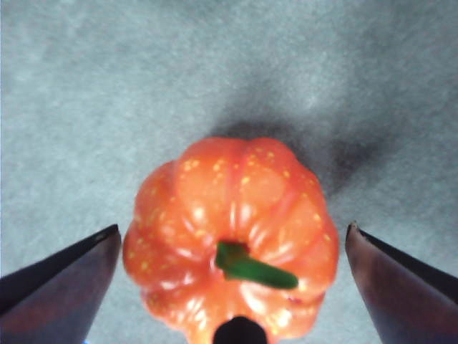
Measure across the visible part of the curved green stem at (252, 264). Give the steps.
True size ≈ 2.0 cm
Edges: (215, 257), (287, 271)
Size in pixels = √((287 − 215)² + (271 − 257)²) = 73 px
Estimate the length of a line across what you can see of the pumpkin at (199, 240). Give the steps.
True size ≈ 7.0 cm
Edges: (124, 240), (338, 240)
Size in pixels = 338 − 124 = 214 px
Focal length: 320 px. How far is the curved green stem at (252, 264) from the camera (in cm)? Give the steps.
Distance = focal length × true size ÷ size in pixels = 320 × 2.0 ÷ 73 = 8.8 cm
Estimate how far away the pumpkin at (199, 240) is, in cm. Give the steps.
Distance = focal length × true size ÷ size in pixels = 320 × 7.0 ÷ 214 = 10.5 cm
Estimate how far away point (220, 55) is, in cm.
14.4
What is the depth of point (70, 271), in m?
0.095
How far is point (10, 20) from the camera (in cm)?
15.4
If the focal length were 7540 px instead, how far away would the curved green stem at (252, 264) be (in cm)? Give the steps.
Distance = focal length × true size ÷ size in pixels = 7540 × 2.0 ÷ 73 = 206.6 cm
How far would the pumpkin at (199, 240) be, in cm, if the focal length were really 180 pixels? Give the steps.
Distance = focal length × true size ÷ size in pixels = 180 × 7.0 ÷ 214 = 5.9 cm
